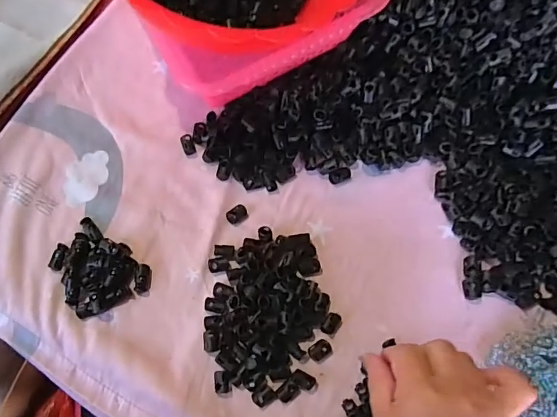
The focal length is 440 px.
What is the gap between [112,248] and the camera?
0.401 metres

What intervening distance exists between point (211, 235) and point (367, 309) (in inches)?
6.40

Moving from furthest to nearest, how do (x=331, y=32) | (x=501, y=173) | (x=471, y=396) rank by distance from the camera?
(x=501, y=173) → (x=331, y=32) → (x=471, y=396)

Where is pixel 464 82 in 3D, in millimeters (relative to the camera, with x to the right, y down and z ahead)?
(181, -123, 533)

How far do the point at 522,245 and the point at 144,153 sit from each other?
0.376 m

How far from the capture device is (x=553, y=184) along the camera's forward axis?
1.632ft

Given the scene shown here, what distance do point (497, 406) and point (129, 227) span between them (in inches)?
13.32

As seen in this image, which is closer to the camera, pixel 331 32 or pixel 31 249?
pixel 31 249

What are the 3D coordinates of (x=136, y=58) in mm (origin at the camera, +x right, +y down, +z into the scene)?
(-162, -166, 499)

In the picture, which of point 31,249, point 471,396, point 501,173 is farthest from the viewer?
point 501,173

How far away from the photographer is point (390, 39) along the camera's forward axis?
53.7cm

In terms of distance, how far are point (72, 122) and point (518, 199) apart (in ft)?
1.482

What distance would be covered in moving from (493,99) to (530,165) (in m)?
0.078

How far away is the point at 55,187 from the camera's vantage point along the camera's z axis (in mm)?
430

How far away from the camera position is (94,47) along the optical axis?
19.46 inches

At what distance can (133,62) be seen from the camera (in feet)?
1.629

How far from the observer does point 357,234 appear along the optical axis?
0.467 m

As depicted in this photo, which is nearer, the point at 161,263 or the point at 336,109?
the point at 161,263

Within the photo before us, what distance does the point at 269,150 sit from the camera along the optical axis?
471 mm

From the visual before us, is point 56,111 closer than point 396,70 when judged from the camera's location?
Yes

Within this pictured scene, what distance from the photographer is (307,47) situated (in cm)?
44.3

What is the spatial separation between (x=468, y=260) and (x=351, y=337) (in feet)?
0.447

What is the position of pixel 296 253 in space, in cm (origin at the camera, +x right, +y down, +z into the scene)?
(1.3, 4.6, 44.0)
